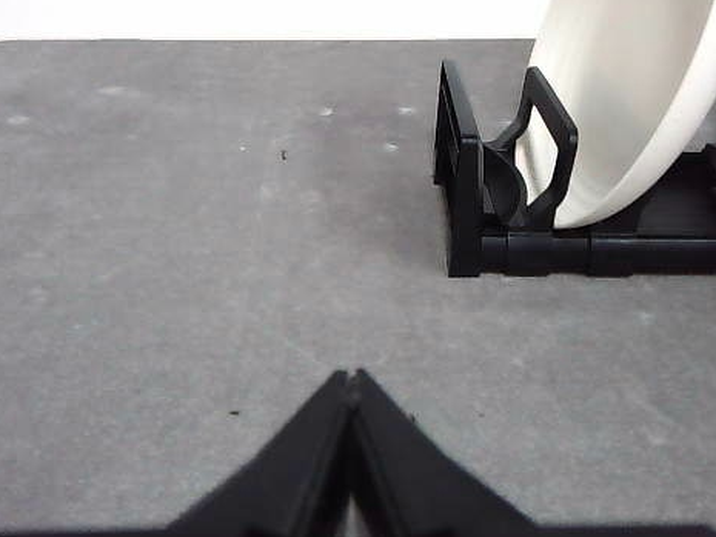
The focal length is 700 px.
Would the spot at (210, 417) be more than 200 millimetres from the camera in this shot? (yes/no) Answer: Yes
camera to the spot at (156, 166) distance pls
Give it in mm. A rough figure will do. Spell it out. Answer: Four hundred seventy-three millimetres
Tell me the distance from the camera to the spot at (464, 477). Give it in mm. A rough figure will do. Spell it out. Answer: Ninety millimetres
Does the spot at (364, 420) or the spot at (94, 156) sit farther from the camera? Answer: The spot at (94, 156)
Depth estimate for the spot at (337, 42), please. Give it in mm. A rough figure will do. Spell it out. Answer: Seven hundred fourteen millimetres
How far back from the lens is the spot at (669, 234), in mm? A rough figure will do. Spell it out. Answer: Three hundred sixty-one millimetres
